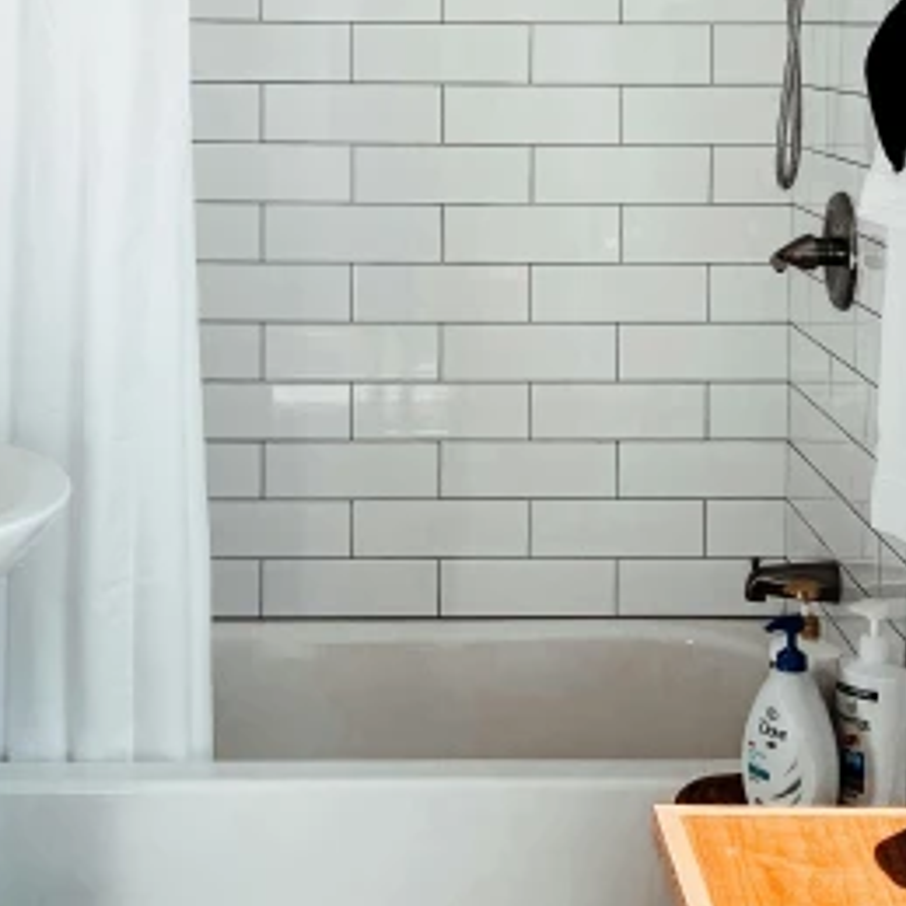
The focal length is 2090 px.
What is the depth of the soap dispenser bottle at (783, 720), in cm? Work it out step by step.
Opposite edges: (789, 610), (789, 806)
Physical size ≈ 25.2 cm
Apparent size = 806 − 610 = 196 px
Distance = focal length × physical size / apparent size = 2090 × 25.2 / 196 = 268.7 cm
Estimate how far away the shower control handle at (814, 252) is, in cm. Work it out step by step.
Opposite edges: (839, 192), (839, 311)
Physical size ≈ 17.6 cm
Apparent size = 311 − 192 = 119 px
Distance = focal length × physical size / apparent size = 2090 × 17.6 / 119 = 309.1 cm
